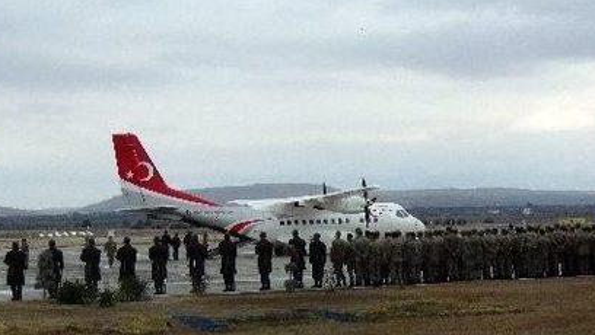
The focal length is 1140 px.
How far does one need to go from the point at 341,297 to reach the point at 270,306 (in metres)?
2.17

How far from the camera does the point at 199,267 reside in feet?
93.5

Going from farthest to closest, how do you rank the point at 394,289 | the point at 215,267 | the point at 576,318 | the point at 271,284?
the point at 215,267 → the point at 271,284 → the point at 394,289 → the point at 576,318

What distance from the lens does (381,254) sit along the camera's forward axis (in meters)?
28.2

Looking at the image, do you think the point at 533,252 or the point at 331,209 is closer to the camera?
the point at 533,252

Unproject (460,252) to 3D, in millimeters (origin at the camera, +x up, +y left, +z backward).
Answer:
(-2186, -4165, -29025)

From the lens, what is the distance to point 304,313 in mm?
20994

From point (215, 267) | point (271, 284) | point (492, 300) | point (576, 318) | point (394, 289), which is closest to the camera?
point (576, 318)

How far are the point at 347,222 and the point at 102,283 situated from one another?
14.2 meters

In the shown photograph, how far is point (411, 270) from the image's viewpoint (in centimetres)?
2857

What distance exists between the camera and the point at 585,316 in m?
19.1

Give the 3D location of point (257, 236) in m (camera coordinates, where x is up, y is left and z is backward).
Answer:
(-2.82, 1.63, -46.32)

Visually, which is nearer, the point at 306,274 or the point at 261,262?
the point at 261,262

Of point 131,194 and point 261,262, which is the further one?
point 131,194

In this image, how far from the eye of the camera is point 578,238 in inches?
1160

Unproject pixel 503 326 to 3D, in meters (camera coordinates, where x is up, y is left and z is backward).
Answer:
(-2.59, -3.34, -18.32)

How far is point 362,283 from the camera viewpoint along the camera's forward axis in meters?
29.0

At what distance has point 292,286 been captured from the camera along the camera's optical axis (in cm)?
2796

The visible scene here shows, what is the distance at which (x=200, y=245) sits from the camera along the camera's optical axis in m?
28.7

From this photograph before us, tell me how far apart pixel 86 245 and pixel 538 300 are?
1094cm

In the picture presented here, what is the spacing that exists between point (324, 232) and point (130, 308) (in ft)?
76.5

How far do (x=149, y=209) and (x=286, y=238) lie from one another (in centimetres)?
564

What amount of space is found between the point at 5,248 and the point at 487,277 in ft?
181
